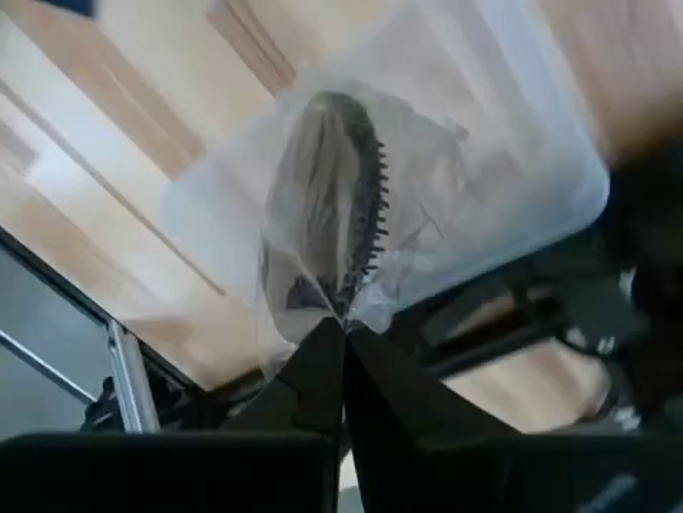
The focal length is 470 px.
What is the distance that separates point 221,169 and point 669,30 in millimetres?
242

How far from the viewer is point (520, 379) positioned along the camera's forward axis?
374 mm

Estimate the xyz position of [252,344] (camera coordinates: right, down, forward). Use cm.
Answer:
(-7.4, 7.3, 38.0)

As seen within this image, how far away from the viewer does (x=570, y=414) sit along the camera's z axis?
0.395 m

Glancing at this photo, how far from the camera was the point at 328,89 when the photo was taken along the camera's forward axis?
10.22 inches

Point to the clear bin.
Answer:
(527, 169)

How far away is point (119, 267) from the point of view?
34.4cm

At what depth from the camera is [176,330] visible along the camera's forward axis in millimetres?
377

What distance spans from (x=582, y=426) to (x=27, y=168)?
46.8 cm

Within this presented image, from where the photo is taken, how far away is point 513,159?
27.5 centimetres

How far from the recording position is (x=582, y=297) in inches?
11.69

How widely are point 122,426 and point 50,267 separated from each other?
0.199m

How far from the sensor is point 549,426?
40.4 centimetres

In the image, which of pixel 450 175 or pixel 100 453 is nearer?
pixel 100 453

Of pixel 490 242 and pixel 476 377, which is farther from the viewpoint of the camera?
pixel 476 377

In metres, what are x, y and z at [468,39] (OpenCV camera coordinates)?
(0.063, -0.109, 0.241)

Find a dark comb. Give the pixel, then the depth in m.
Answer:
[340,199], 0.125 m

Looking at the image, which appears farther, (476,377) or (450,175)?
(476,377)

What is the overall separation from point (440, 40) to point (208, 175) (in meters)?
0.156
